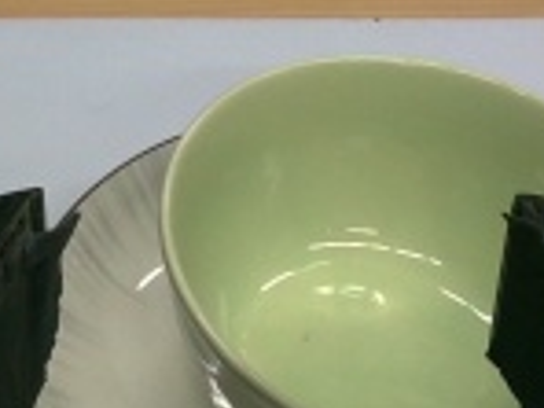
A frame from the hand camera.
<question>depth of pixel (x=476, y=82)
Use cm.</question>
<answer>22.3 cm</answer>
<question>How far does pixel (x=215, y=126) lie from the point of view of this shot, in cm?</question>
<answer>20.0 cm</answer>
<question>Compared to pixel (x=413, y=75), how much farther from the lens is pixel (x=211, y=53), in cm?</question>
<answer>11.5 cm</answer>
